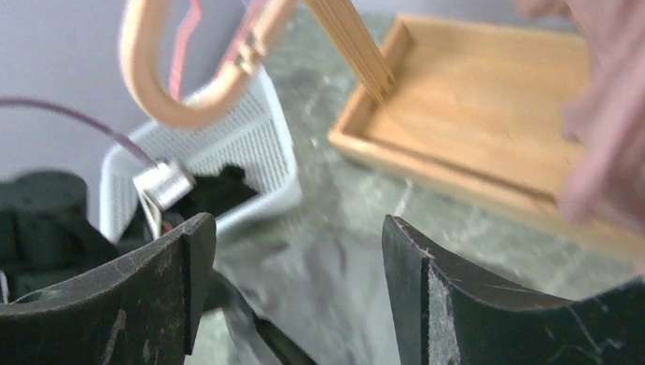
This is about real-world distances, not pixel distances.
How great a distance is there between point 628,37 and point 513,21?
1.320 feet

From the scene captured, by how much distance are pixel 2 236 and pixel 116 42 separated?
51.3 centimetres

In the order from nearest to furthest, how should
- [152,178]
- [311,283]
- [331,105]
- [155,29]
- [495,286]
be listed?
[495,286] → [155,29] → [152,178] → [311,283] → [331,105]

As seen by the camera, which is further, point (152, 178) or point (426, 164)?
point (426, 164)

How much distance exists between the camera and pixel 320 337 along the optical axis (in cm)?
47.2

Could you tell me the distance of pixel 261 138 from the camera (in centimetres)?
71.3

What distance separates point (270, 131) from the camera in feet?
2.333

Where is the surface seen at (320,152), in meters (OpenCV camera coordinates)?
(-0.003, -0.048, 0.654)

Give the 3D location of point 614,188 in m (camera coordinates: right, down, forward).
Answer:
(0.184, 0.003, 0.256)

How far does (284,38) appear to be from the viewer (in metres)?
0.803

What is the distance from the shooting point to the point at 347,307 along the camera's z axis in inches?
19.05

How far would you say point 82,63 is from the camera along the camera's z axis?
0.667 meters

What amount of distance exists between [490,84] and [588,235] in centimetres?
24.7

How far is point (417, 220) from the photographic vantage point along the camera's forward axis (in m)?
0.544

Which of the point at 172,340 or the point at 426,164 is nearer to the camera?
the point at 172,340

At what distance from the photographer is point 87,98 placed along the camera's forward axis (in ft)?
2.259

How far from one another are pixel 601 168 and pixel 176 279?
0.256 m

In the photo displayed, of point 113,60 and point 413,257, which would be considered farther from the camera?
point 113,60

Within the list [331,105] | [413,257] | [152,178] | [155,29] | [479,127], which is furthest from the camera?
[331,105]

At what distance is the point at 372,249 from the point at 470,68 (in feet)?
0.995

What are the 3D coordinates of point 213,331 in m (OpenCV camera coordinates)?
(-0.164, 0.224, 0.606)

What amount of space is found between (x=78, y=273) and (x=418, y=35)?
22.01 inches

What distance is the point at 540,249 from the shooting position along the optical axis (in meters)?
0.471
